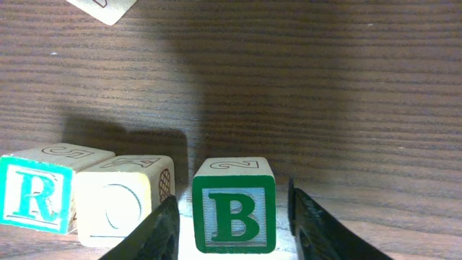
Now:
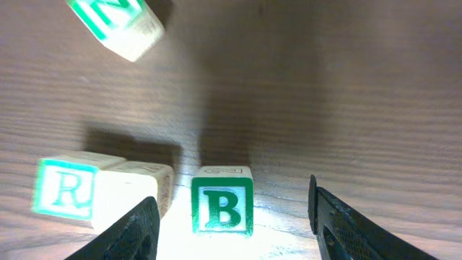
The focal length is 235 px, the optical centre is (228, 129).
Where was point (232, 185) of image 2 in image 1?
[247, 185]
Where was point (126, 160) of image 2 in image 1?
[114, 155]
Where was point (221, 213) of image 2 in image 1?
[233, 222]
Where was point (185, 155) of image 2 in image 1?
[184, 145]
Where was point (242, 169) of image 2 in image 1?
[258, 162]
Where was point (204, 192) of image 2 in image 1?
[210, 195]
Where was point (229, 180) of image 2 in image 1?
[242, 179]
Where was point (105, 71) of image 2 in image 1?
[77, 42]
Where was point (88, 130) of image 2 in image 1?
[63, 117]
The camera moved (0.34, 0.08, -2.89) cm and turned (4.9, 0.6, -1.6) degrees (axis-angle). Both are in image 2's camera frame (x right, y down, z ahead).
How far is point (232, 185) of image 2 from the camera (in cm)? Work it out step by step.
Match in image 1: (247, 185)
Lens distortion: small
With the camera's turn undone = (247, 185) rotated by (-4.9, -0.6, 1.6) degrees = (243, 207)
Parallax in y = 207 − 185 = 22 px
Pixels from centre = 207 − 129 = 78 px
Depth = (focal length × move down − pixels from centre × move ahead) ÷ parallax = (235 × 0.08 − 78 × (-2.89)) ÷ 22 = (18.8 − (-225.42)) ÷ 22 = 244.22 ÷ 22 = 11.1 cm
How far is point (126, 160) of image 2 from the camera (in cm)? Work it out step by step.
Match in image 1: (114, 155)
Lens distortion: small
With the camera's turn undone = (114, 155) rotated by (-4.9, -0.6, 1.6) degrees = (108, 172)
Parallax in x = 108 − 126 = -18 px
Pixels from centre = 108 − 228 = -120 px
Depth = (focal length × move right − pixels from centre × move ahead) ÷ parallax = (235 × 0.34 − (-120) × (-2.89)) ÷ (-18) = (79.9 − 346.8) ÷ (-18) = -266.9 ÷ (-18) = 14.8 cm
